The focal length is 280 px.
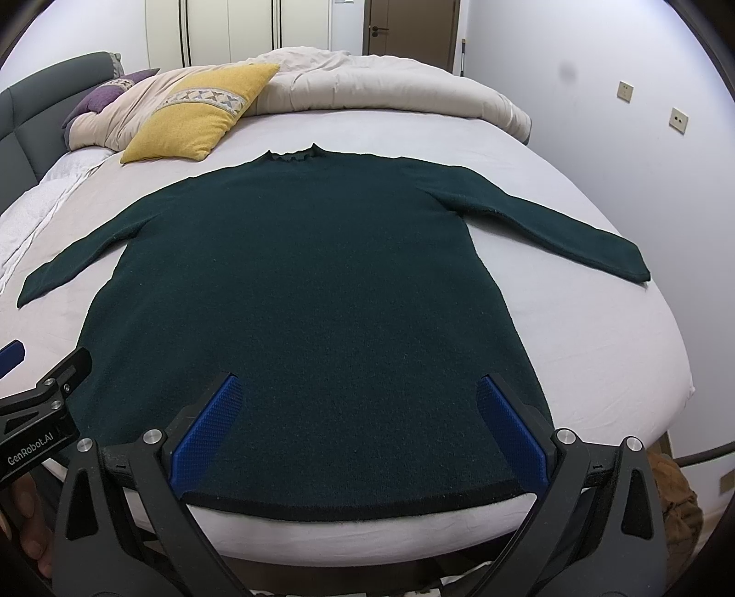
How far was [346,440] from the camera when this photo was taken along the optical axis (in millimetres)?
183

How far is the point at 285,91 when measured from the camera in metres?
0.673

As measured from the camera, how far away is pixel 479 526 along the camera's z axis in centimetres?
14.6

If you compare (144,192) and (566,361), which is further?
(144,192)

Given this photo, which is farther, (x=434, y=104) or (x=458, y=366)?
(x=434, y=104)

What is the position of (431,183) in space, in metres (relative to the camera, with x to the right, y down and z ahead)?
(0.110, -0.184, 0.414)

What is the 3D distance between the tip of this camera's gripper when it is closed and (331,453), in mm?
87

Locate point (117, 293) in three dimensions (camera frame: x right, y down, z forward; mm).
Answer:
(-299, -9, 257)

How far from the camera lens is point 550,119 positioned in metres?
1.111

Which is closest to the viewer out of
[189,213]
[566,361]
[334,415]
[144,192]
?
[334,415]

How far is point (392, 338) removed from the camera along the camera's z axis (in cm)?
23.8

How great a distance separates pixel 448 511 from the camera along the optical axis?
15.6 centimetres

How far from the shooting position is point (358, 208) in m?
0.361

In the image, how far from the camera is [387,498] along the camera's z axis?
158 mm

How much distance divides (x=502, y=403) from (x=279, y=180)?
435 millimetres

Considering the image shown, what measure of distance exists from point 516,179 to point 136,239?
0.682m

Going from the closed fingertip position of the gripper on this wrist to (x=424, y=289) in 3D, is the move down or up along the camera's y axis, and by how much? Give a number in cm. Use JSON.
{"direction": "up", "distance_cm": 4.7}

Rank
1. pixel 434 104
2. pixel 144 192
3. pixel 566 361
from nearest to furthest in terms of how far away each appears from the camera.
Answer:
pixel 566 361 < pixel 144 192 < pixel 434 104

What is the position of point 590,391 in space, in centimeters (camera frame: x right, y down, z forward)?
(23.7, 9.4, 21.3)

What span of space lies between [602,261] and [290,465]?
19.58 inches

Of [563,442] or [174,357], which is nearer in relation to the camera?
[563,442]

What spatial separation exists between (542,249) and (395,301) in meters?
0.251

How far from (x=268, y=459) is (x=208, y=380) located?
84 millimetres

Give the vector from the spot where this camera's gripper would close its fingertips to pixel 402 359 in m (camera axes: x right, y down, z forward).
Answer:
(0.032, 0.011, 0.096)

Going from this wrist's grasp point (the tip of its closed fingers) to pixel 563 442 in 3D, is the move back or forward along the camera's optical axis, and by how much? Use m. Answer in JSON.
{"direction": "back", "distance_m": 0.067}

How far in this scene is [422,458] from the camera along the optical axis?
174 millimetres

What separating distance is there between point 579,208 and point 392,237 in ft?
1.450
